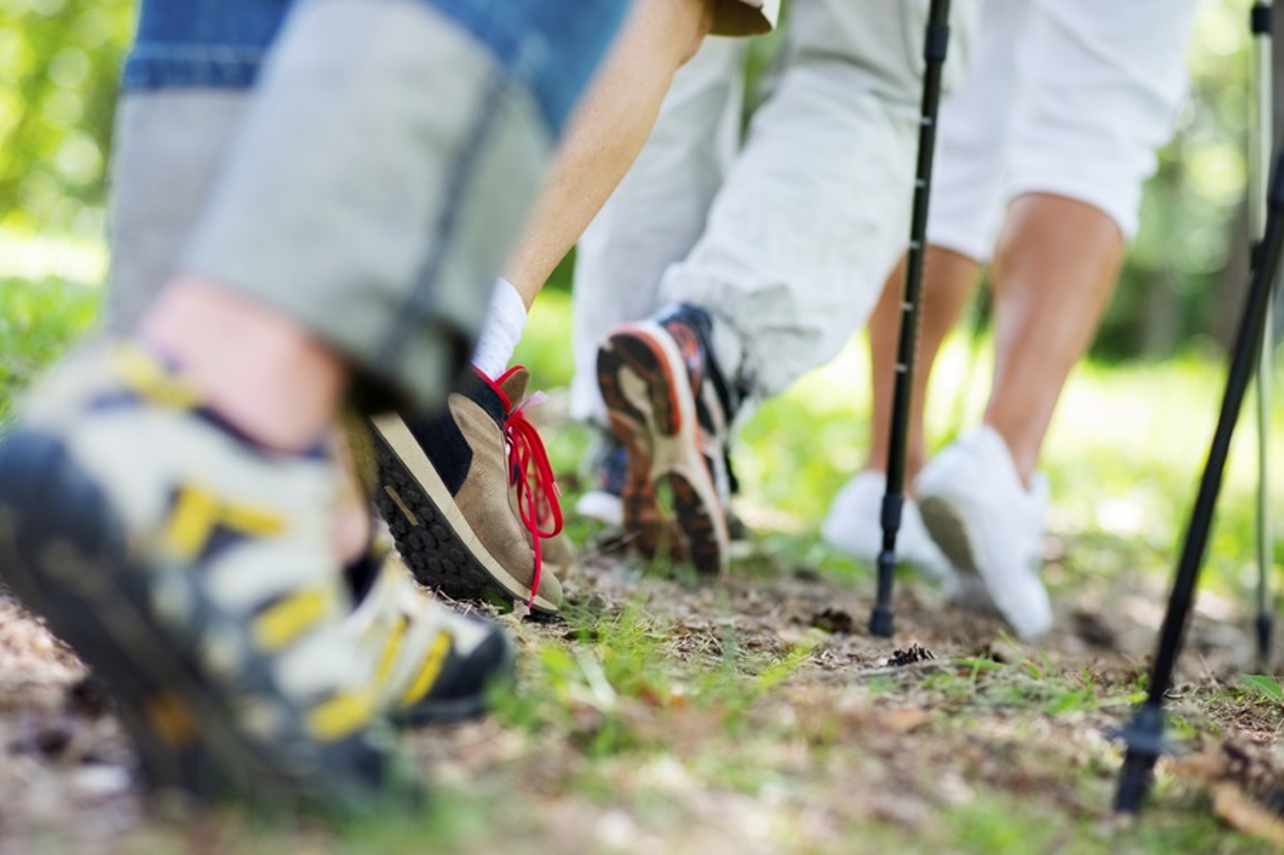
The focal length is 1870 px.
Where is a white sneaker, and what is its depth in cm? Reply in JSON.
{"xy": [990, 524], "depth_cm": 208.9}
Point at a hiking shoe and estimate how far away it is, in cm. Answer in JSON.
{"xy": [672, 436], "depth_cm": 194.4}
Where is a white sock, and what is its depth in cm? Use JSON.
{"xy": [500, 330], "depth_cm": 165.3}
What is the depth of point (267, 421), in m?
1.17
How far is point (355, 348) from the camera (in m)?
1.17
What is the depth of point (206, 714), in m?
1.17
